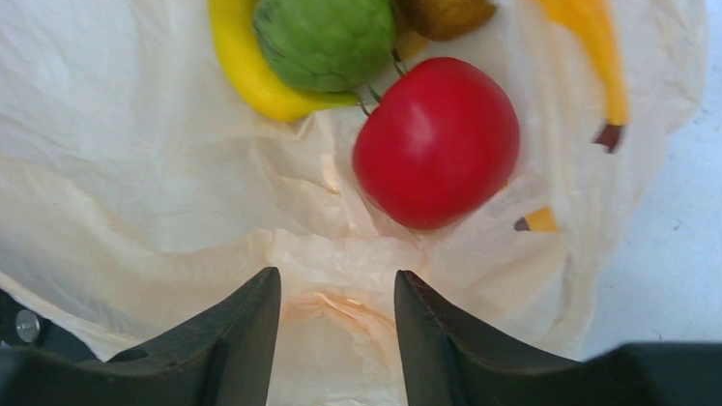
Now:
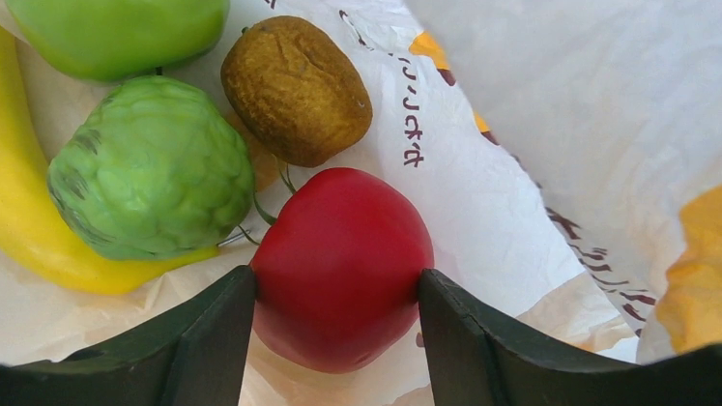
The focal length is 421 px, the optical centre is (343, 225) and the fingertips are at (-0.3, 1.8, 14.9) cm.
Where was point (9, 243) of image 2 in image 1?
[226, 62]
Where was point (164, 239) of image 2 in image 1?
[321, 57]
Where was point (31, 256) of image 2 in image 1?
[235, 74]
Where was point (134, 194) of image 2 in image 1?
[302, 15]
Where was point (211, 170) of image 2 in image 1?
[355, 2]
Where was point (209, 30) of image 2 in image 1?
out of view
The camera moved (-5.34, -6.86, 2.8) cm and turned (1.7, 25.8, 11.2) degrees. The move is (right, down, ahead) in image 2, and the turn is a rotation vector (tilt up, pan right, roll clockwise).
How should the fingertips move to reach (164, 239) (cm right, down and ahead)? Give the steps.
In image 1: (321, 57)
Lens distortion: small
Corrected for the turn = (321, 57) rotated by (-1.7, -25.8, -11.2) degrees = (76, 75)
Parallax in y = 75 - 239 = -164 px
Pixels from centre = 75 - 225 = -150 px
Depth = (focal length · move down - pixels from centre · move ahead) / parallax = (421 · (-6.86) - (-150) · 2.8) / (-164) = (-2888.06 - (-420)) / (-164) = -2468.06 / (-164) = 15.0 cm
Right of the camera = (x - centre x) · depth / focal length = (164 - 343) · 15.0 / 421 = -6.4 cm
Down from the camera = (y - centre y) · depth / focal length = (239 - 225) · 15.0 / 421 = 0.5 cm
From the fingertips = (right, down, depth) - fingertips = (-6.4, 0.5, 15.0) - (-0.3, 1.8, 14.9) = (-6.1, -1.3, 0.1) cm
Between the fingers? no
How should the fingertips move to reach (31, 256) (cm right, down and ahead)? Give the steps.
In image 1: (235, 74)
Lens distortion: small
Corrected for the turn = (235, 74) rotated by (-1.7, -25.8, -11.2) degrees = (-47, 99)
Parallax in y = 99 - 256 = -157 px
Pixels from centre = 99 - 225 = -126 px
Depth = (focal length · move down - pixels from centre · move ahead) / parallax = (421 · (-6.86) - (-126) · 2.8) / (-157) = (-2888.06 - (-352.8)) / (-157) = -2535.26 / (-157) = 16.1 cm
Right of the camera ≈ -12.1 cm
Down from the camera ≈ 1.2 cm
From the fingertips = (right, down, depth) - fingertips = (-12.1, 1.2, 16.1) - (-0.3, 1.8, 14.9) = (-11.8, -0.6, 1.2) cm
Between the fingers? no
